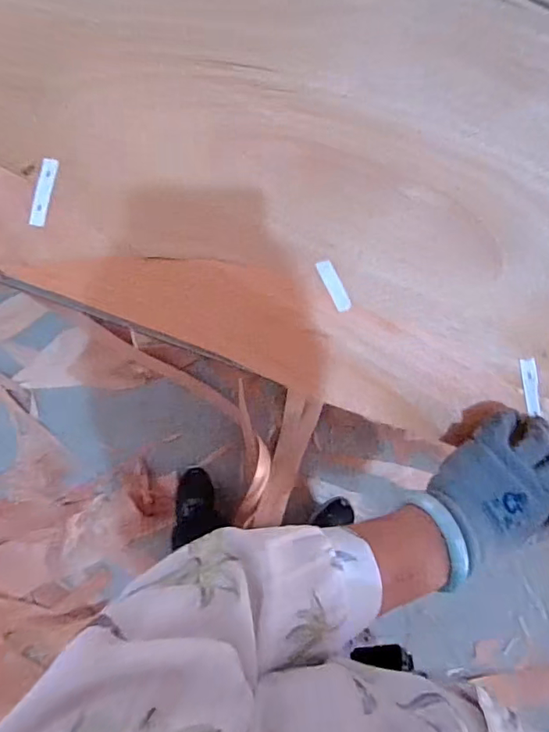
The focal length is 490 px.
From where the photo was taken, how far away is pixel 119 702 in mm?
196

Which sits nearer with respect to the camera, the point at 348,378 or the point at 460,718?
the point at 460,718

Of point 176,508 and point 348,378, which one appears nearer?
point 348,378

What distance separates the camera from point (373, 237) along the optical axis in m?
0.425

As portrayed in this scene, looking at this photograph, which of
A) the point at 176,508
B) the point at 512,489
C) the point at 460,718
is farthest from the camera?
the point at 176,508

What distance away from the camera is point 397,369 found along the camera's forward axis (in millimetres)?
420

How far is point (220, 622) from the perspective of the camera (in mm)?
240

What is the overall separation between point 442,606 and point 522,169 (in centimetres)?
106.2

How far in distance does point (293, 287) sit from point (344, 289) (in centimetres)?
4.5

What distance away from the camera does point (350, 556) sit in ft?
1.012

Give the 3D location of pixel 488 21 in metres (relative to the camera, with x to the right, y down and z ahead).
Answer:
(0.200, -0.322, 0.426)

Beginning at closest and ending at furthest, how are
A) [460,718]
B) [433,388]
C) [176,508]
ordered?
[460,718] → [433,388] → [176,508]

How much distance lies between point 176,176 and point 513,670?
1.292 m

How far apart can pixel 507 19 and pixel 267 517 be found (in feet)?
3.247

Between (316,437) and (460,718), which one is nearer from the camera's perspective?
(460,718)

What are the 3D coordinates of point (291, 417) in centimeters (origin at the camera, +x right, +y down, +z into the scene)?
(4.3, 12.2, 118.9)

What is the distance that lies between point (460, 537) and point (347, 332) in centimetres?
18.1

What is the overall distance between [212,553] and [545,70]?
1.630ft

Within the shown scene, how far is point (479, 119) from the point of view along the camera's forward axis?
0.423 m

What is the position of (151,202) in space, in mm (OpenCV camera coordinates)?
(-111, -149, 441)

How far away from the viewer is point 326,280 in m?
0.423

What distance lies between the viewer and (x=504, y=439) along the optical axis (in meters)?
0.383

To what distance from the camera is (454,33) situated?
0.427 m
